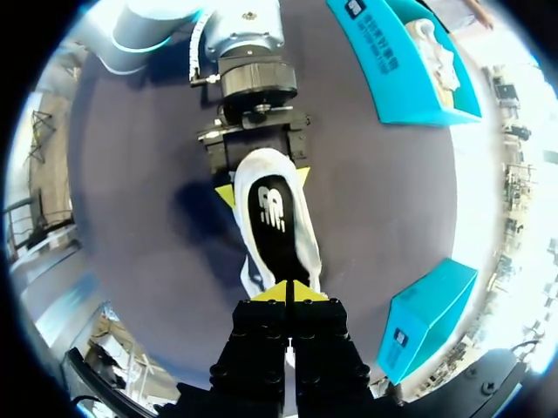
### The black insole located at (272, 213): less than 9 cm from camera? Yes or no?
no

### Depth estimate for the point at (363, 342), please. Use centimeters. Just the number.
39.8

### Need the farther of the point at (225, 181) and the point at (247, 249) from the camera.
point at (247, 249)

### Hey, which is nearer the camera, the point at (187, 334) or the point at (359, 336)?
point at (187, 334)

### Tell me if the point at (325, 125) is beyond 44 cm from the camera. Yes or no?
no

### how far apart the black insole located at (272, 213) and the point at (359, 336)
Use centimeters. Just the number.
41.7

